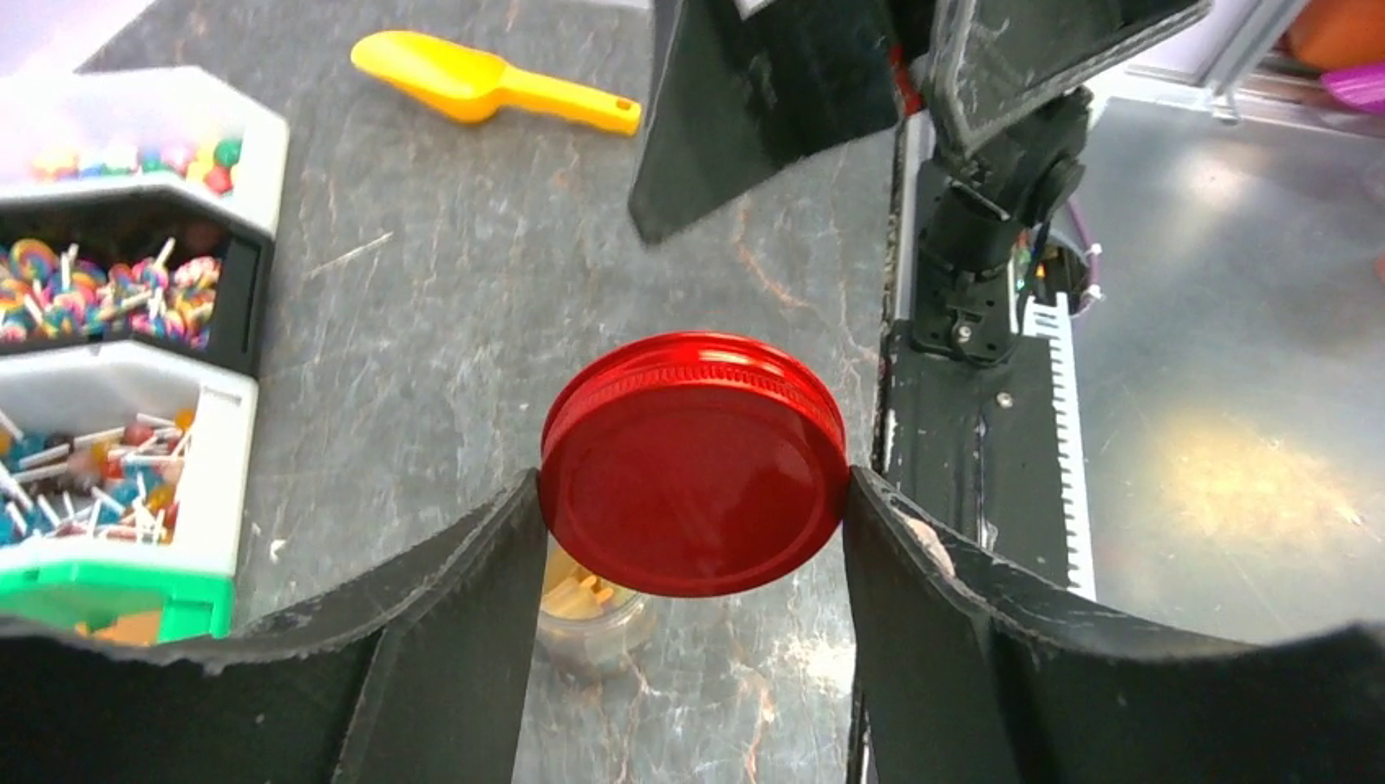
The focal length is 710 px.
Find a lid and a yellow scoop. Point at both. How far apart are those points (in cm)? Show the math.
Lid: at (694, 432), depth: about 12.8 cm
Yellow scoop: at (449, 74), depth: about 55.7 cm
Offset across the image: about 32.8 cm
Depth offset = 55.7 - 12.8 = 42.9 cm
Total distance = sqrt(offset across the image^2 + depth offset^2) = sqrt(32.8^2 + 42.9^2) = 54.0 cm
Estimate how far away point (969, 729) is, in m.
0.076
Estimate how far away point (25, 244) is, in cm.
42.7
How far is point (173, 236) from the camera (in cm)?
45.3
